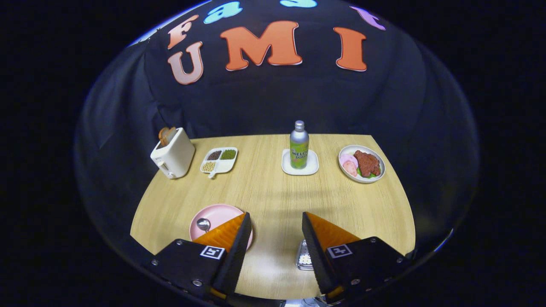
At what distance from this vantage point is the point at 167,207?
0.398 meters

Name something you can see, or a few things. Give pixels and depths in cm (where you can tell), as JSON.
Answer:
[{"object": "cream toaster", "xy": [172, 154], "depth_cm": 44.3}, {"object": "wire cutlery holder", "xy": [303, 256]}, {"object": "pink plate", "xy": [215, 215], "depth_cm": 37.1}, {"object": "small white square tray", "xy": [300, 172], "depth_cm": 48.1}, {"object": "green drink bottle", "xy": [299, 145], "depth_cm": 40.3}]

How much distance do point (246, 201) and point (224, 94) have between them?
62.0 centimetres

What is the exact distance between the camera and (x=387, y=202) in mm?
330

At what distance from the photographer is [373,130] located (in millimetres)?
649

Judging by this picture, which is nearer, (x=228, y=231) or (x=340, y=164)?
(x=228, y=231)

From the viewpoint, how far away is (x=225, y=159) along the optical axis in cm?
56.3

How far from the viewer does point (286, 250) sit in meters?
0.293

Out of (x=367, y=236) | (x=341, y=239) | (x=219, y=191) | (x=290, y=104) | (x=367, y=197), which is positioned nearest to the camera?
(x=341, y=239)

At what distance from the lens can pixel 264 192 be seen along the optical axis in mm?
439

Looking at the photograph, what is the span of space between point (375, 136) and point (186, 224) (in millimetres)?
1030

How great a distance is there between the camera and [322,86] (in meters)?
0.532

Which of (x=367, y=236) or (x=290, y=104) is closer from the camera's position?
(x=367, y=236)

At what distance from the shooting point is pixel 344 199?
0.377 m

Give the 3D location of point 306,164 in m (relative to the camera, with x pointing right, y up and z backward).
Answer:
(0.110, -0.024, -0.504)

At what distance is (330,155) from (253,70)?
1.821ft

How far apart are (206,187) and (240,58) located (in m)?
0.661

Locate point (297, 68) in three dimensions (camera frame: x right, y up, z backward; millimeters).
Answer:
(90, 456, -480)
